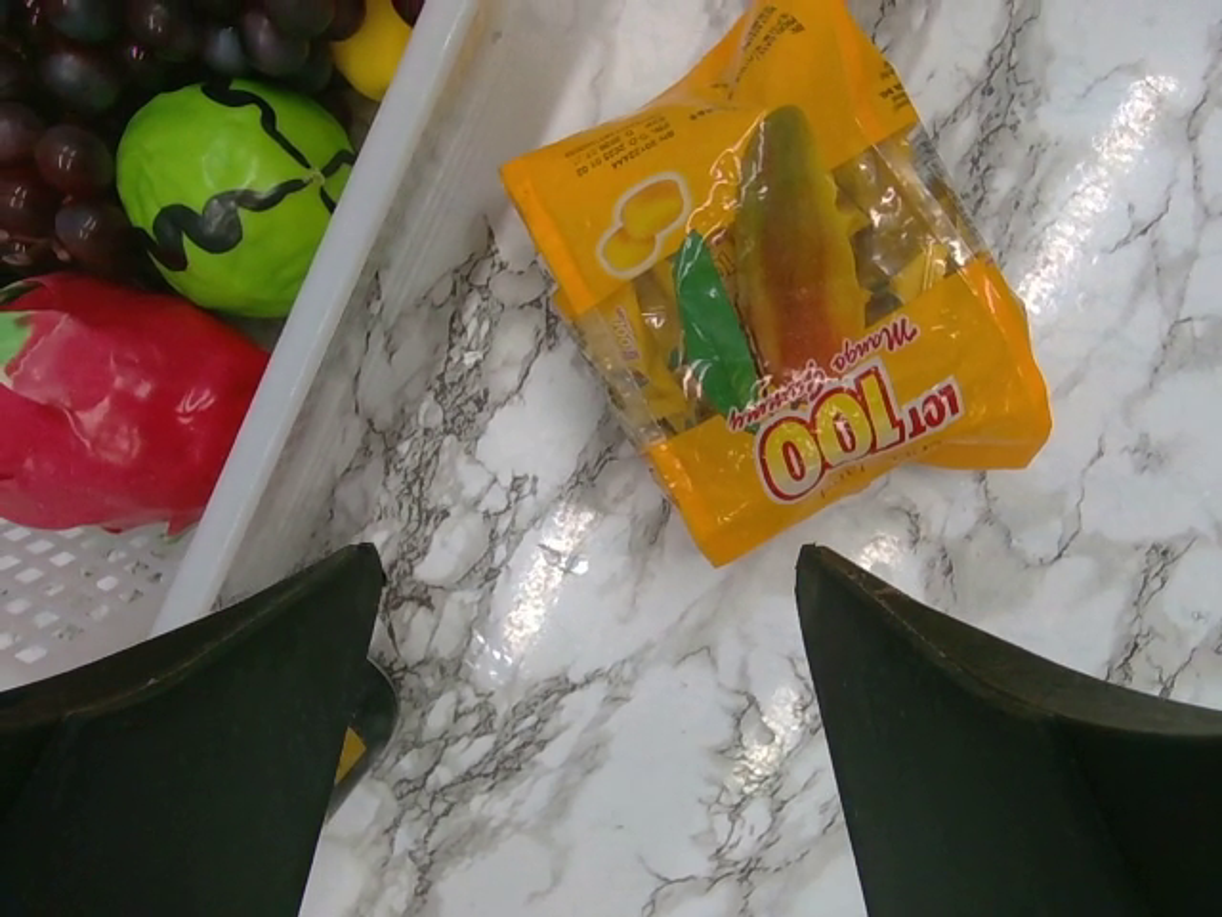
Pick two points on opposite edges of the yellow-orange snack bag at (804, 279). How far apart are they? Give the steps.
Physical span ≈ 12.9 cm
Edges: (609, 387), (952, 199)
Apparent span = √((952 - 609)² + (387 - 199)²) = 391 px
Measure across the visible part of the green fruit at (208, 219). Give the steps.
Physical span ≈ 7.4 cm
Edges: (178, 291), (265, 86)
Apparent span = √((265 - 178)² + (291 - 86)²) = 223 px
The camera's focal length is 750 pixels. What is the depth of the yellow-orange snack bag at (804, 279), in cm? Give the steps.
Distance = focal length × physical span / apparent span = 750 × 12.9 / 391 = 24.7 cm
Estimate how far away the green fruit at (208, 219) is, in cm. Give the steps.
Distance = focal length × physical span / apparent span = 750 × 7.4 / 223 = 24.9 cm
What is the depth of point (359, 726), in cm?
29.5
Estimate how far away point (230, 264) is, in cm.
24.0
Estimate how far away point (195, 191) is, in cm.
22.9
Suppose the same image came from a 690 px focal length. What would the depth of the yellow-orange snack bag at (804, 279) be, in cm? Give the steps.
Distance = focal length × physical span / apparent span = 690 × 12.9 / 391 = 22.8 cm
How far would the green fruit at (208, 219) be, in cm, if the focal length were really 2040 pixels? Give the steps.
Distance = focal length × physical span / apparent span = 2040 × 7.4 / 223 = 67.7 cm
